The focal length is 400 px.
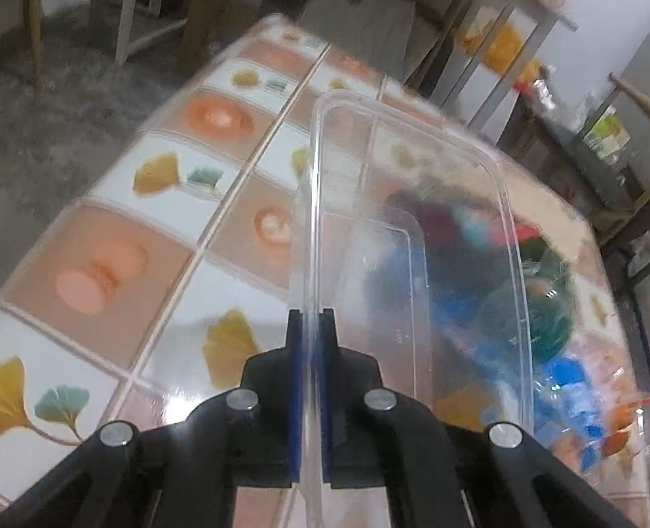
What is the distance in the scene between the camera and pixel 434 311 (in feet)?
0.636

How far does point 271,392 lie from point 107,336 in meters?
0.148

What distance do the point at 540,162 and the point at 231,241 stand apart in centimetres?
150.2

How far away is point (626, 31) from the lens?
1485 mm

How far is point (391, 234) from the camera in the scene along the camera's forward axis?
0.665 ft

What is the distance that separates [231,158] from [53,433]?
24.9cm

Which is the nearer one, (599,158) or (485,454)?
(485,454)

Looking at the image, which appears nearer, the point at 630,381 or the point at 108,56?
the point at 630,381

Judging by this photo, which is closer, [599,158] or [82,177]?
[82,177]

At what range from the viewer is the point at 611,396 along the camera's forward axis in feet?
1.118

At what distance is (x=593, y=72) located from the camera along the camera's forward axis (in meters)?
1.736

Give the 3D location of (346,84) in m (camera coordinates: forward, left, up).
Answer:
(0.506, -0.030, 0.242)

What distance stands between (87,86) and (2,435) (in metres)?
1.198

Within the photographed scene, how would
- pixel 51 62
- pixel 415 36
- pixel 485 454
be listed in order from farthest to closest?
pixel 415 36, pixel 51 62, pixel 485 454

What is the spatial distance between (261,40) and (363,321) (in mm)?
468

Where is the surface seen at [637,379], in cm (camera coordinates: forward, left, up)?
(119.9, -124.0, -49.8)

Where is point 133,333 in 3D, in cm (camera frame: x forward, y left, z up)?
(20.2, 10.5, -4.0)

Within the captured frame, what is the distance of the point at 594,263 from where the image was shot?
0.495 metres

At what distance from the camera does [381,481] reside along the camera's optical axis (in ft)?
0.238

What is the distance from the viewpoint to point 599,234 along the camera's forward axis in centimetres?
124.2

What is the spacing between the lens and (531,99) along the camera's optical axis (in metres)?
1.609

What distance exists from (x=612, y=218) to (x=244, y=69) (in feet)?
3.756

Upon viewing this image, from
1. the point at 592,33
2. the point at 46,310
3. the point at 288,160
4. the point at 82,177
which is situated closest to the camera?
the point at 46,310
